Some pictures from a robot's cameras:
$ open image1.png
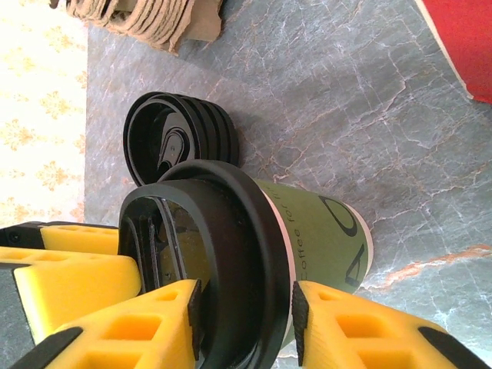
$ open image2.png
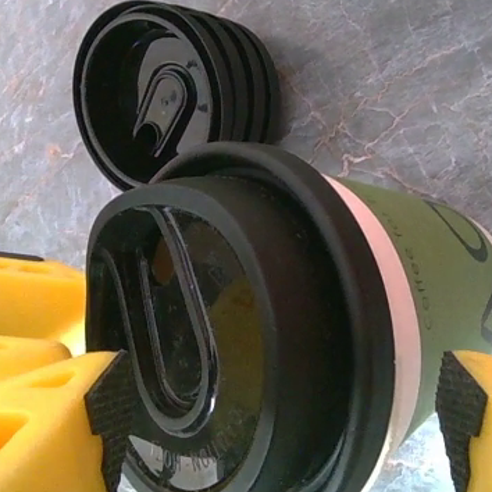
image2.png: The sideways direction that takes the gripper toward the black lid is left.
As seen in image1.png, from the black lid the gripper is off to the right.
